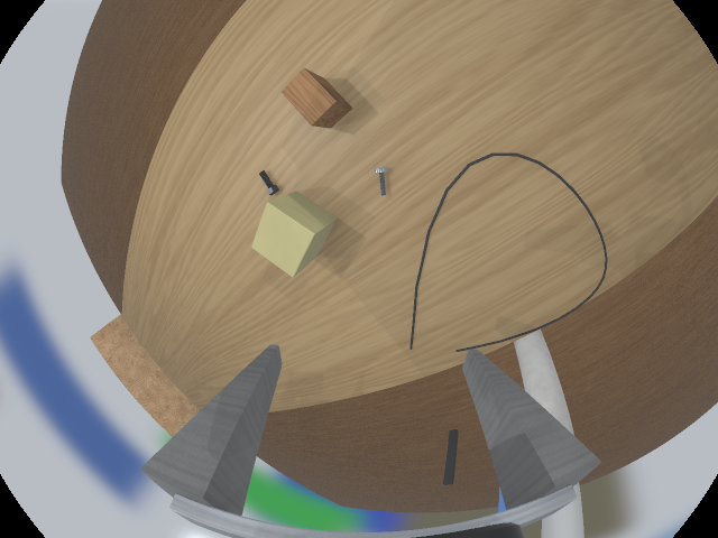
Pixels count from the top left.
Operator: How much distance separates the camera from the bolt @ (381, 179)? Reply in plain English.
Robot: Estimated at 9.2 inches.
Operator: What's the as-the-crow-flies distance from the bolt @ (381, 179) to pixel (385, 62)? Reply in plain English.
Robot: Best guess: 4.7 inches.
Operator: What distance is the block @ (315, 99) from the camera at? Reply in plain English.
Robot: It's roughly 7.2 inches from the lens.
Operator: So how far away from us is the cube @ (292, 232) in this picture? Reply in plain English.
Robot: About 9.1 inches.
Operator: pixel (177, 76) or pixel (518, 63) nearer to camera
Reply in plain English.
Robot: The nearer one is pixel (518, 63).
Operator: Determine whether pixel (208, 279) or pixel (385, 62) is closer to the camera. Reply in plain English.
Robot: I'd say pixel (385, 62).
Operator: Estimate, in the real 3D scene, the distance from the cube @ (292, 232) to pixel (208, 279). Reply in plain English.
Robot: Just about 10.2 inches.
